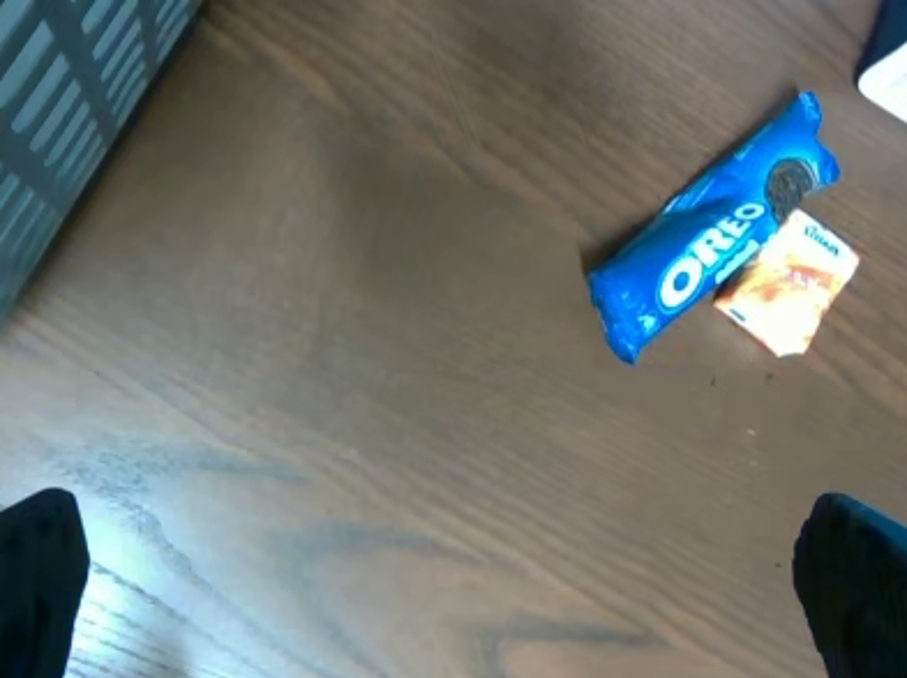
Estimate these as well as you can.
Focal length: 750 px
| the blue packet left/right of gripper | right |
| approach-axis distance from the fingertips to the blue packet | 31.0 centimeters |
